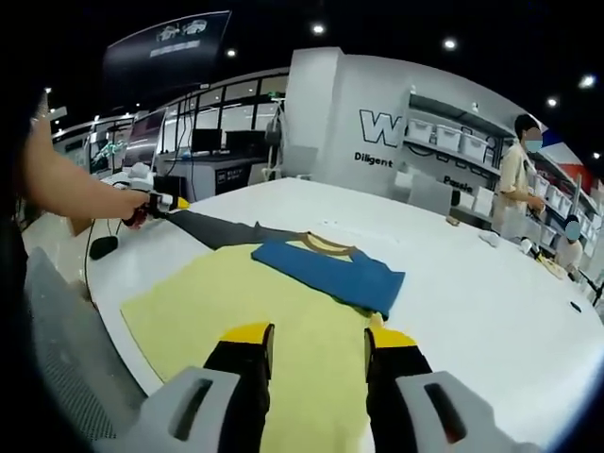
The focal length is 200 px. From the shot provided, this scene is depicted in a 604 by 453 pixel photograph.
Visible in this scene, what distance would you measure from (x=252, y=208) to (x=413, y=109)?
2.525 m

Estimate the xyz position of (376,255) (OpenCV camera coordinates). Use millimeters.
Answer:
(148, 44, 459)

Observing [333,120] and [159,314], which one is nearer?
[159,314]

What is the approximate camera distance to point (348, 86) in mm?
2167

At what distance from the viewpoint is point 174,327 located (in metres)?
0.200

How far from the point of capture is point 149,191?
340 mm

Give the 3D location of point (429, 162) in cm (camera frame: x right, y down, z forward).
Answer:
(152.4, -97.4, 217.7)

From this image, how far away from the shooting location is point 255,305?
0.274 meters

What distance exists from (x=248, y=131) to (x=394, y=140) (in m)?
2.455

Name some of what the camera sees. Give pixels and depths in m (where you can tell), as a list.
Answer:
- white worktop (472, 302): 0.313 m
- pale yellow sheet (236, 302): 0.271 m
- person (517, 179)
- blue folded garment (330, 269): 0.377 m

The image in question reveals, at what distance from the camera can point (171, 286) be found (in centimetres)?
26.7

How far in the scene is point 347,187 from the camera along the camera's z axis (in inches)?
107.30

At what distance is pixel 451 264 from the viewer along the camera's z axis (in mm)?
455

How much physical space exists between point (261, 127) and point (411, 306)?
3.907m

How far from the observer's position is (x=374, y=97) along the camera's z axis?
212.2 cm

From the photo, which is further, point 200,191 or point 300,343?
point 200,191

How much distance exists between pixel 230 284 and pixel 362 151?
103.28 inches
